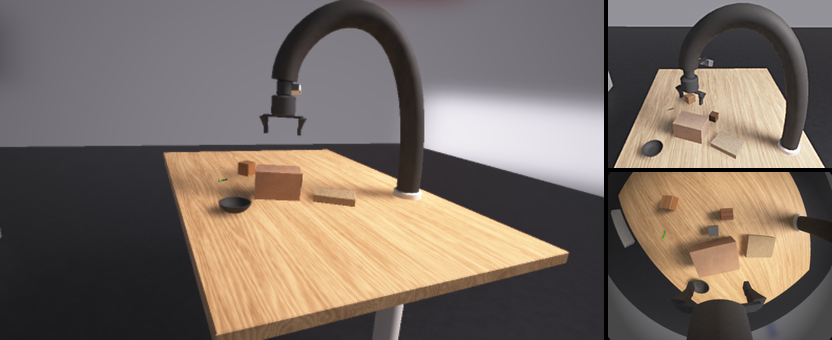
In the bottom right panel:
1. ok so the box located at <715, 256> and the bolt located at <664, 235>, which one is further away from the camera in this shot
the bolt
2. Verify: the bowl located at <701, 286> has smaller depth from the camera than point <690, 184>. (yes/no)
no
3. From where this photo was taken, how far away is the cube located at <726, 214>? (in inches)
9.3in
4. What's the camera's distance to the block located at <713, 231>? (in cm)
26.0cm
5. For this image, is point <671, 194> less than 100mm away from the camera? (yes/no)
no
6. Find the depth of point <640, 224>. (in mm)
250mm
